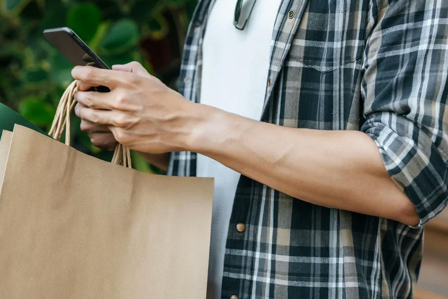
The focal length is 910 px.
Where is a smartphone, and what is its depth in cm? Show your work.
Position in the image: (75, 49)
Endpoints: (51, 28), (109, 88)
Size in the image = sqrt((109 - 51)^2 + (88 - 28)^2) = 83 px
True size: about 9.1 cm
Distance from the camera = focal length * true size / size in the image = 910 * 9.1 / 83 = 99.8 cm
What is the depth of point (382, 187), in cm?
92.4
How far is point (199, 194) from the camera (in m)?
1.011
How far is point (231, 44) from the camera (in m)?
1.116
